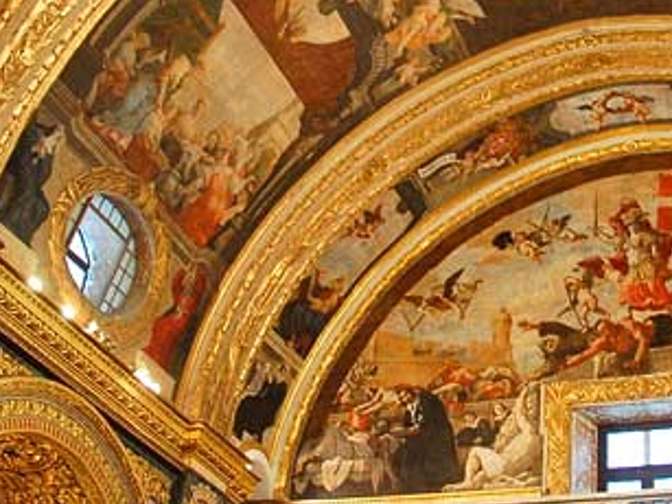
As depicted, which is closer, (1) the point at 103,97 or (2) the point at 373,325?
(1) the point at 103,97

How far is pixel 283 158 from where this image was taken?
647 inches

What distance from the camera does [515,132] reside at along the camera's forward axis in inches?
694

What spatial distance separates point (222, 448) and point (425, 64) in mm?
5088

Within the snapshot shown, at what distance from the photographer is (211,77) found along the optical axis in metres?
15.1

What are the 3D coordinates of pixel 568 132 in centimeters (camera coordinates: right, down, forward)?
(302, -155, 1779)

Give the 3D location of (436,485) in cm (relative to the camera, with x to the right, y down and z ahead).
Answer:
(122, 280, 1682)

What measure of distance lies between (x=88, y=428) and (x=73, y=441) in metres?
0.26

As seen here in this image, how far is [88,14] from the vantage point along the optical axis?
1362 centimetres

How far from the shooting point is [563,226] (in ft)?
58.9

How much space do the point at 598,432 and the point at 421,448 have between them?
2179 millimetres

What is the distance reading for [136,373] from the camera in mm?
15076

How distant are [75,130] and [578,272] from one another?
22.6 ft

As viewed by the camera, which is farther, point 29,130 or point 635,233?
point 635,233

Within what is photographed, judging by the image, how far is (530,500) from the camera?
15553mm

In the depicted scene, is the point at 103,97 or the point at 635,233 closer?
the point at 103,97

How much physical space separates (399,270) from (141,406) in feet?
14.5

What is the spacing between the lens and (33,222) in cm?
1388

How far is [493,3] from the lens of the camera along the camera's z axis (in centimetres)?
1600

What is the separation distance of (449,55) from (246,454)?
211 inches

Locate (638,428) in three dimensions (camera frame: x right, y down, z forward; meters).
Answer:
(3.64, 2.12, 16.57)
